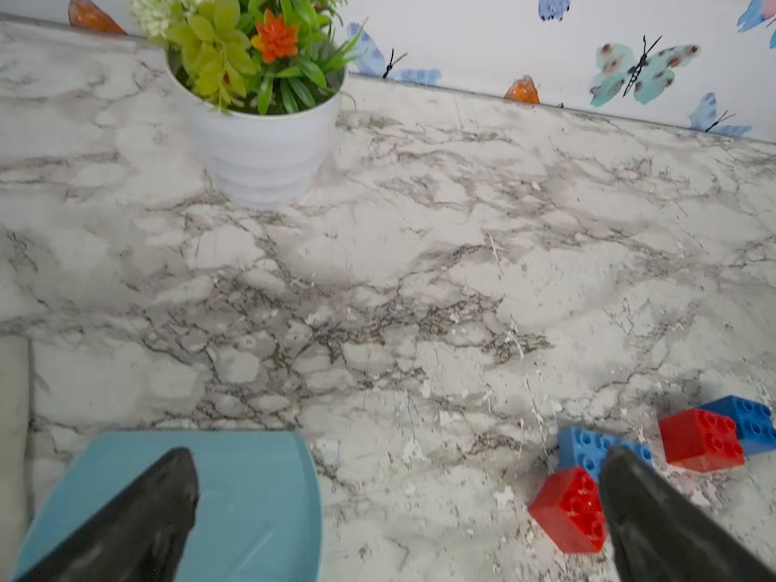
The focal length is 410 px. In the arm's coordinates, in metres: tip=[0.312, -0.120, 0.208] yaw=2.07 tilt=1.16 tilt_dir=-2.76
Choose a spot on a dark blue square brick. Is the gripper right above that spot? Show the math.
Dark blue square brick: pixel (758, 438)
Going straight down, the gripper lands at: (306, 532)
Offset right in the picture: about 0.337 m
Offset up in the picture: about 0.058 m
Picture right, in the arm's axes = (cos(yaw), sin(yaw)) = (cos(2.07), sin(2.07)) = (-0.479, 0.878)
Picture up, in the arm's axes = (-sin(yaw), cos(yaw)) = (-0.878, -0.479)
Move = offset right * picture right + offset up * picture up = 0.337 * (-0.479, 0.878) + 0.058 * (-0.878, -0.479) = (-0.212, 0.268) m
New position = tip + move = (0.312, -0.120) + (-0.212, 0.268) = (0.100, 0.148) m
Length of the move = sqrt((-0.212)^2 + 0.268^2) = 0.342 m
Lined up (within 0.02 m)? 0.342 >= 0.02, so no
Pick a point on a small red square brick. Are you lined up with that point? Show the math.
Small red square brick: pixel (702, 447)
Going straight down, the gripper lands at: (306, 532)
Offset right in the picture: about 0.281 m
Offset up in the picture: about 0.050 m
Picture right, in the arm's axes = (cos(yaw), sin(yaw)) = (cos(2.07), sin(2.07)) = (-0.479, 0.878)
Picture up, in the arm's axes = (-sin(yaw), cos(yaw)) = (-0.878, -0.479)
Move = offset right * picture right + offset up * picture up = 0.281 * (-0.479, 0.878) + 0.050 * (-0.878, -0.479) = (-0.178, 0.223) m
New position = tip + move = (0.312, -0.120) + (-0.178, 0.223) = (0.134, 0.103) m
Length of the move = sqrt((-0.178)^2 + 0.223^2) = 0.285 m
Lined up (within 0.02 m)? 0.285 >= 0.02, so no
